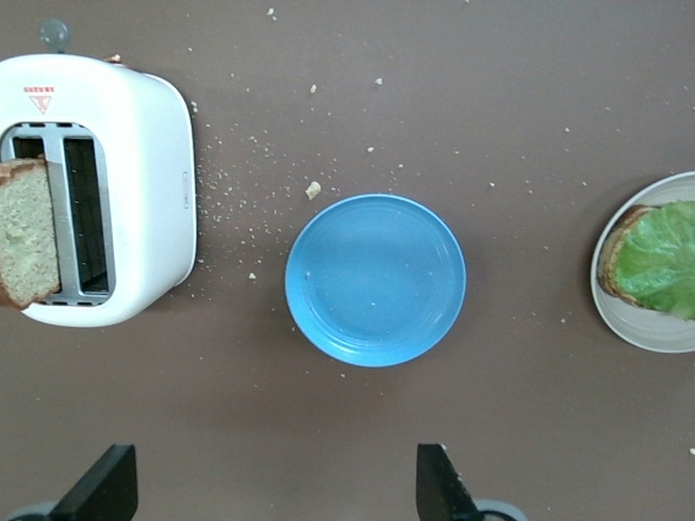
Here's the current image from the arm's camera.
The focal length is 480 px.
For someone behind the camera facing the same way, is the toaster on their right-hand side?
no
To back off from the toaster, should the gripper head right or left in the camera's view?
right
